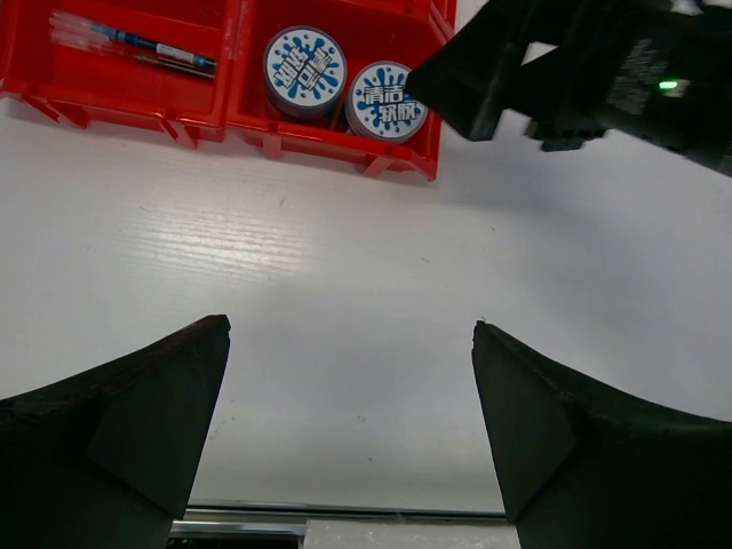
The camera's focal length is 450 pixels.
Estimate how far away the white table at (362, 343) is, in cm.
42.2
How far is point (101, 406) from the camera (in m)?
0.079
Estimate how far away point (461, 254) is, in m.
0.439
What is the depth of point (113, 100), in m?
0.310
